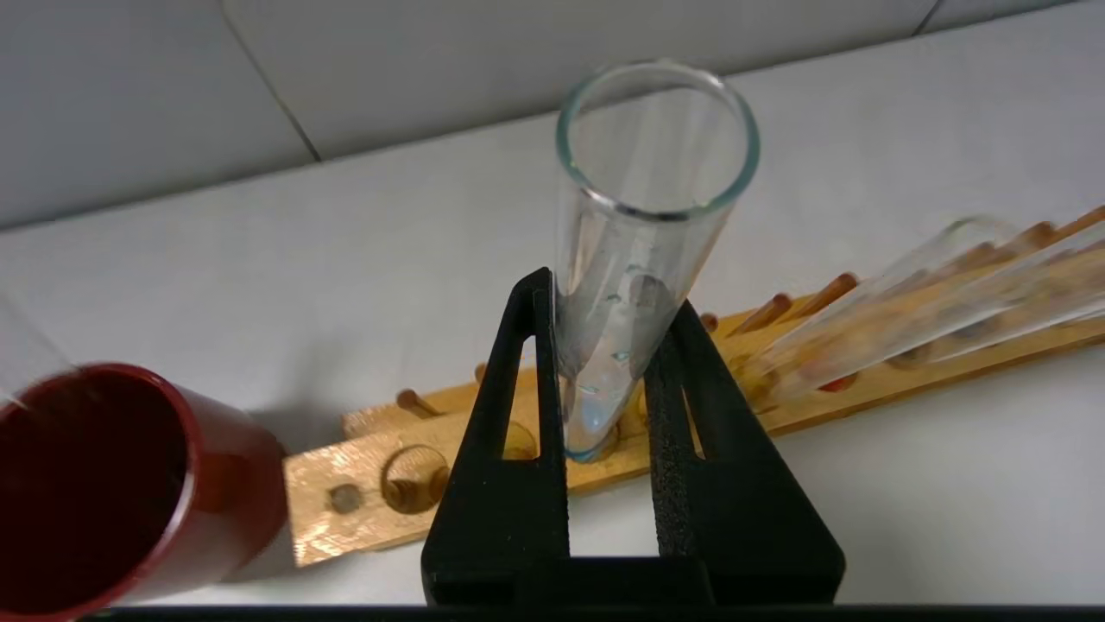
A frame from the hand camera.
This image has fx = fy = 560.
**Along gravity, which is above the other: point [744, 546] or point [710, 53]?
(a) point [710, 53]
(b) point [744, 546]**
b

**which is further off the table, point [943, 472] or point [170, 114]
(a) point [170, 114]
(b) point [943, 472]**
a

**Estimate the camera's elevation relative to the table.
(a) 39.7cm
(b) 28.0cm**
b

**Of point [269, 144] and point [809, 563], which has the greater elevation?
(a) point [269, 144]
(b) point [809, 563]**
b

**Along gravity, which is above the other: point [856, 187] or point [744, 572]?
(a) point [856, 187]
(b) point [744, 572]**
b

